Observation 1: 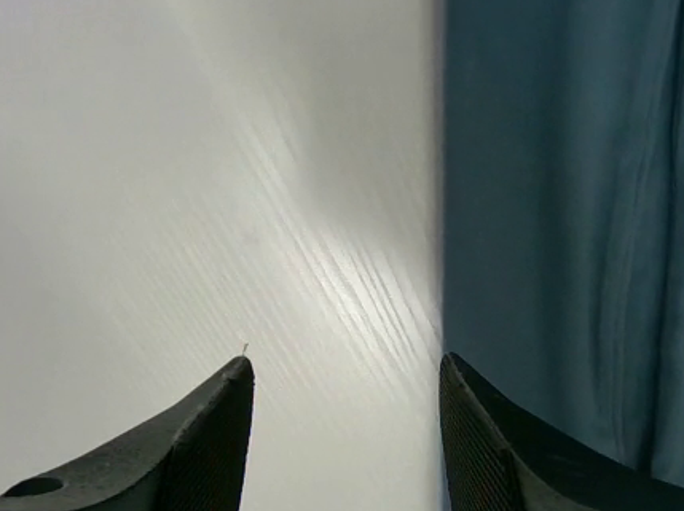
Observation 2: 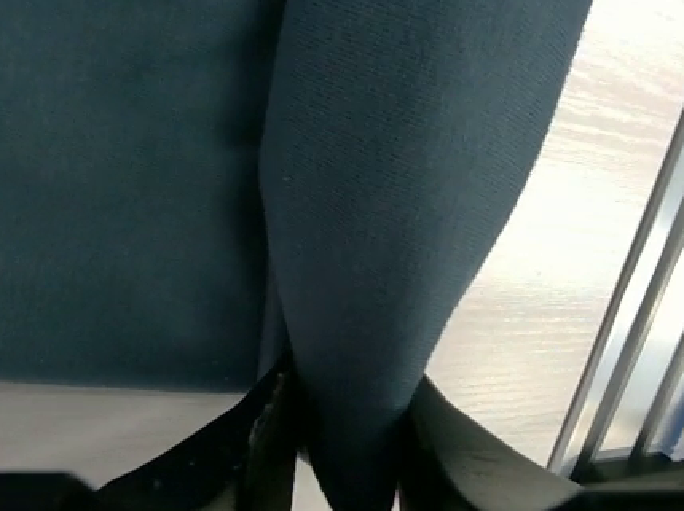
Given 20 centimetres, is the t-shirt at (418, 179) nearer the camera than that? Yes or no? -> yes
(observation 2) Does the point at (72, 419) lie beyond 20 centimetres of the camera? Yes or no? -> no
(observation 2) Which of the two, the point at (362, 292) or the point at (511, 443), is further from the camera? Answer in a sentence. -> Depth comparison of the point at (362, 292) and the point at (511, 443): the farther is the point at (511, 443).
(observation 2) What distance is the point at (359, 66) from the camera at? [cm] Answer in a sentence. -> The distance from the camera to the point at (359, 66) comes out to 10.8 centimetres.
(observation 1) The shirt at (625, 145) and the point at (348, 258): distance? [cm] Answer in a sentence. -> The distance of the shirt at (625, 145) from the point at (348, 258) is about 12.2 centimetres.
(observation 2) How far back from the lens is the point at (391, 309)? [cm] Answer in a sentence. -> The picture puts the point at (391, 309) at a depth of 11.4 centimetres.
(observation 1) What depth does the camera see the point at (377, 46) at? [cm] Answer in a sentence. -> From the lens, the point at (377, 46) is about 24.8 centimetres away.
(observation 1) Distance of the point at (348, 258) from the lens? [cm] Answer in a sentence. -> The camera sees the point at (348, 258) at a depth of 27.4 centimetres.
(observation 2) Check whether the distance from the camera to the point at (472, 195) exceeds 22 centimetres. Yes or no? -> no
